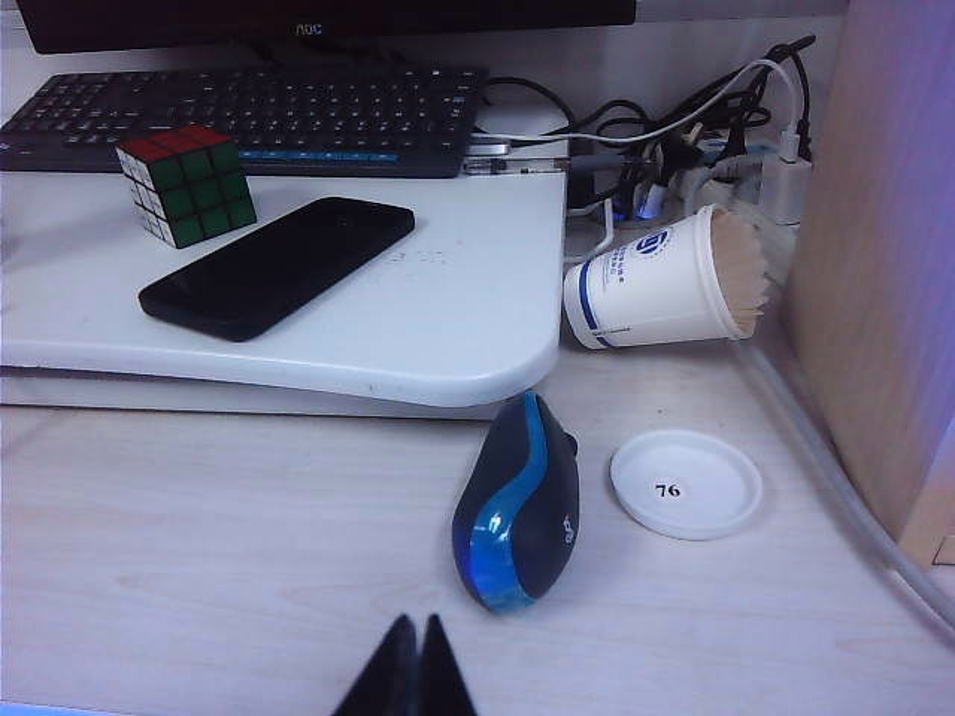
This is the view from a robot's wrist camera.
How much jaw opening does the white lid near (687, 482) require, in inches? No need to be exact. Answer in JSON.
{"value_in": 3}

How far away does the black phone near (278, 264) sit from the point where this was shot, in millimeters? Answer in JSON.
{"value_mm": 393}

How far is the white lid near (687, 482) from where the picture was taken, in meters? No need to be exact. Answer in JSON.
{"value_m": 0.33}

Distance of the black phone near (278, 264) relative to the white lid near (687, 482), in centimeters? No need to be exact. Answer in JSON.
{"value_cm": 25}

